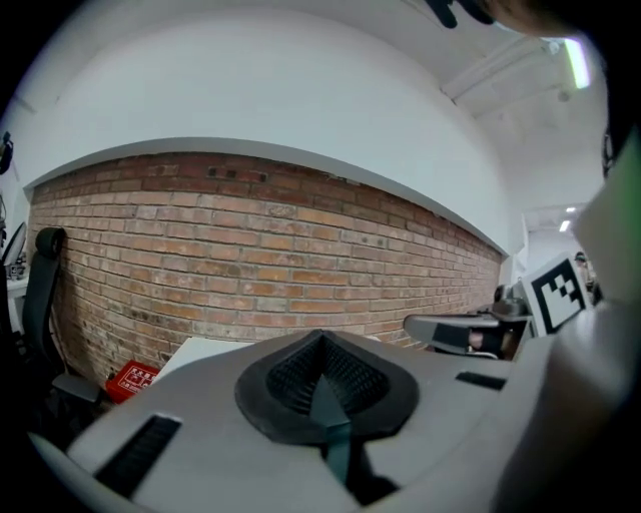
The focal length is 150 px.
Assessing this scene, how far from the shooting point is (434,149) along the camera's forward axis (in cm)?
60.4

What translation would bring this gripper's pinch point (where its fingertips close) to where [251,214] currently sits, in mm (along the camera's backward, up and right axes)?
(-397, 203, -257)

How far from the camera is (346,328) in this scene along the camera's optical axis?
0.631 metres

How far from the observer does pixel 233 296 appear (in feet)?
1.625

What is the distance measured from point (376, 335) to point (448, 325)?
26.72 inches

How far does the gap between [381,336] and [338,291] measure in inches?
14.59

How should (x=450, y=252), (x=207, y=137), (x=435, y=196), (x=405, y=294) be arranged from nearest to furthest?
1. (x=207, y=137)
2. (x=435, y=196)
3. (x=405, y=294)
4. (x=450, y=252)

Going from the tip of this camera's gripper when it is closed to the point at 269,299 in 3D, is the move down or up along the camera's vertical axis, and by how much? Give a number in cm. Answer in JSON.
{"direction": "down", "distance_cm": 10.6}

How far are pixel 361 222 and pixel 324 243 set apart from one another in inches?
7.68

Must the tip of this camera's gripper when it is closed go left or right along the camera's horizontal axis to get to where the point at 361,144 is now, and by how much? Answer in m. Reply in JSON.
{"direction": "right", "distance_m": 0.137}

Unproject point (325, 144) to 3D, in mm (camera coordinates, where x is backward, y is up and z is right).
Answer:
(-426, 363, 13)

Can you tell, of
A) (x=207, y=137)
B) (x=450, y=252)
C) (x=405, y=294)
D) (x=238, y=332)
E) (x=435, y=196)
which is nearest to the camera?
(x=207, y=137)

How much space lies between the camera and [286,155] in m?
0.447

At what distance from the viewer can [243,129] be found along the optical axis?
13.74 inches

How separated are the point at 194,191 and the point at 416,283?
112.2 cm

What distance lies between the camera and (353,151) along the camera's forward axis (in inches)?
17.97

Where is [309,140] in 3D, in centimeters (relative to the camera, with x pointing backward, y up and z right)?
(-41.1, 36.7, -3.5)

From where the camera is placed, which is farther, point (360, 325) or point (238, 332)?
point (360, 325)

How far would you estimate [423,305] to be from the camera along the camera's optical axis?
2.606 feet

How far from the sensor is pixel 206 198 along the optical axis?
456 millimetres

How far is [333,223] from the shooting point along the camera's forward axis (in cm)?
59.7

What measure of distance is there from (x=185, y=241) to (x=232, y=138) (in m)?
0.387

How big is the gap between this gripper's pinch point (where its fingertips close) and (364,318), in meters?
0.626

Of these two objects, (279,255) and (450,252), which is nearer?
(279,255)

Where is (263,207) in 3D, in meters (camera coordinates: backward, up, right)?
(-0.518, 0.177, -0.208)

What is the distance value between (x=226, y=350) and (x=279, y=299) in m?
0.276

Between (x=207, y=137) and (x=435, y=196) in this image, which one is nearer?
(x=207, y=137)
